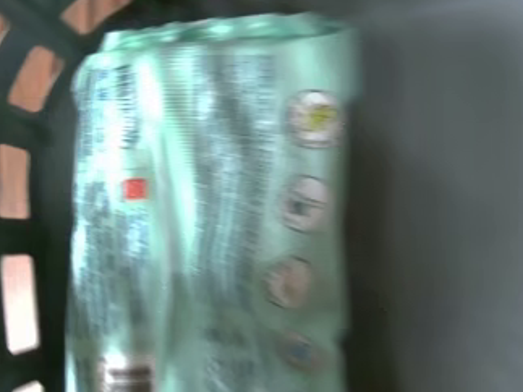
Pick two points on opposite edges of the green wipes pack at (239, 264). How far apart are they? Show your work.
Actual size ≈ 6.8 cm
Opposite edges: (72, 264), (342, 264)
Size in the image = 342 − 72 = 270 px
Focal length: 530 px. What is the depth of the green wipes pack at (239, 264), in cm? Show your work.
Distance from the camera = focal length × actual size ÷ size in the image = 530 × 6.8 ÷ 270 = 13.3 cm
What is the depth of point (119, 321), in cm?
13.4
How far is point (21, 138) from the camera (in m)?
0.14
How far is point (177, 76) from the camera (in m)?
0.12
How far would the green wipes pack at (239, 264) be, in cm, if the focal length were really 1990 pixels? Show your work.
Distance from the camera = focal length × actual size ÷ size in the image = 1990 × 6.8 ÷ 270 = 50.1 cm
